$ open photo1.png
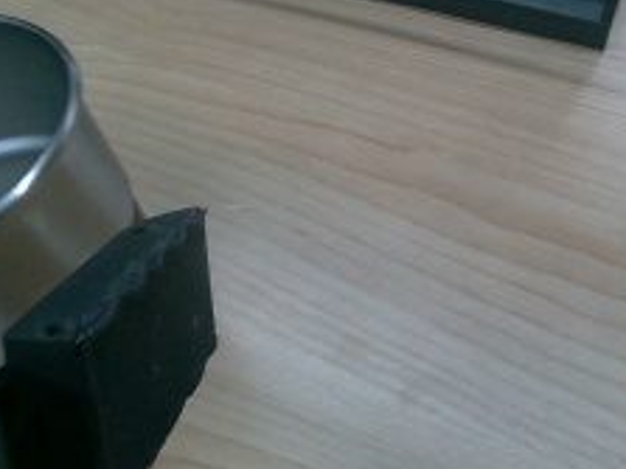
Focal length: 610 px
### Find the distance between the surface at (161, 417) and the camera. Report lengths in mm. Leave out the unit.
82

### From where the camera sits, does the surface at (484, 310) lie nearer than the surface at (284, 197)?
yes

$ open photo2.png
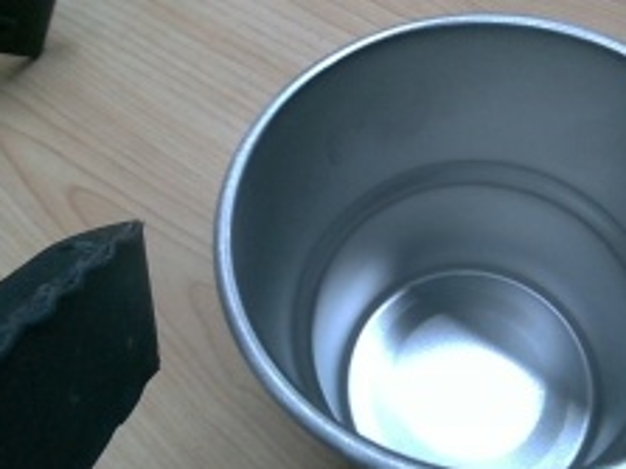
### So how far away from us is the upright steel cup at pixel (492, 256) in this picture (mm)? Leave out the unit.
154

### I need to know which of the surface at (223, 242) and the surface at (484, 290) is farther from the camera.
surface at (484, 290)

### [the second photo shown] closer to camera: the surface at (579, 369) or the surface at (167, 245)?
surface at (579, 369)

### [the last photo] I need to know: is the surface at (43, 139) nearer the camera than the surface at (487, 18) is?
no

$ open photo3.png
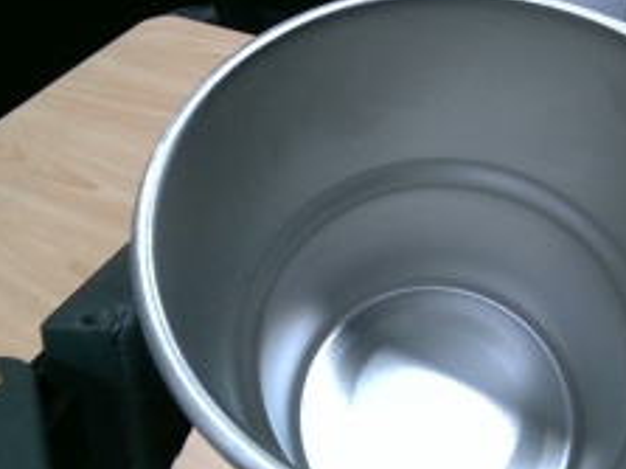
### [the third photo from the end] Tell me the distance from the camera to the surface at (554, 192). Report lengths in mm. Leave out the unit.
201

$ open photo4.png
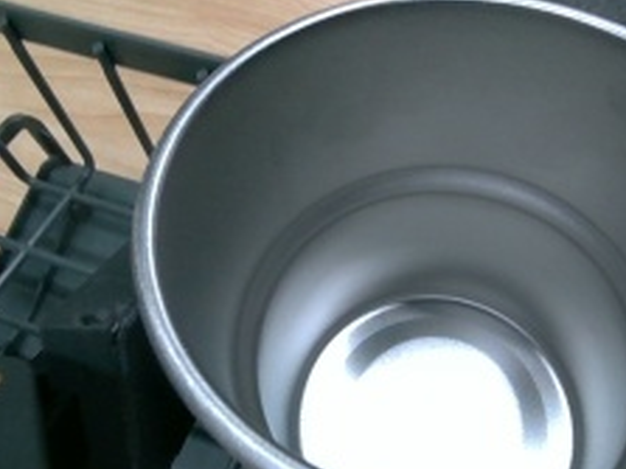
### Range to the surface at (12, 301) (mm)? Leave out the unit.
192

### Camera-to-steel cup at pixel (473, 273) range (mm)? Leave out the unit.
127

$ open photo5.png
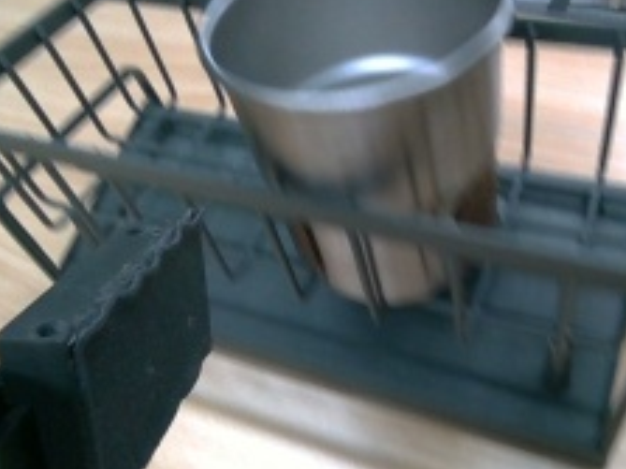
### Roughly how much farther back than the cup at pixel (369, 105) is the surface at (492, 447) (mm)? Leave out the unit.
64

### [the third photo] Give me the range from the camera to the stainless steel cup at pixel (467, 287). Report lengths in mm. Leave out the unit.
132

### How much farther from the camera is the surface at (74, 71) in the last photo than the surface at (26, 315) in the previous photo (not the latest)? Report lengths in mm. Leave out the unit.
232

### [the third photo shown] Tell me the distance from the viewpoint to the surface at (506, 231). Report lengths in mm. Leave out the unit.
112

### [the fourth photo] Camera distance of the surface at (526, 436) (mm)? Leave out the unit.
113

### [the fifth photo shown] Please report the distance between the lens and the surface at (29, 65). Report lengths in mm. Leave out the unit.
435

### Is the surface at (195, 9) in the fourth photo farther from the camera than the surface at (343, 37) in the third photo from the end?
yes

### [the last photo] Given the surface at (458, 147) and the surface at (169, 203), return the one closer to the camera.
surface at (458, 147)

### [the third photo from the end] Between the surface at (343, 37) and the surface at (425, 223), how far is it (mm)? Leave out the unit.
45

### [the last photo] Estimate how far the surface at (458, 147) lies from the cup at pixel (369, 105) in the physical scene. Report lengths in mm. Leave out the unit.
30

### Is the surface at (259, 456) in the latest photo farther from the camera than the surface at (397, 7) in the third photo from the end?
yes

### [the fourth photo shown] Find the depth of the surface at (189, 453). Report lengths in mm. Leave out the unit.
174

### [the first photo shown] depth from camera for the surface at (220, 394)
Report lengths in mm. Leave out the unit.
182

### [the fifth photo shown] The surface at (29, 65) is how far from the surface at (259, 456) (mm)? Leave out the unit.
335

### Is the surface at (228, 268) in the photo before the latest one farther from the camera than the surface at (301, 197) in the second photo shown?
no

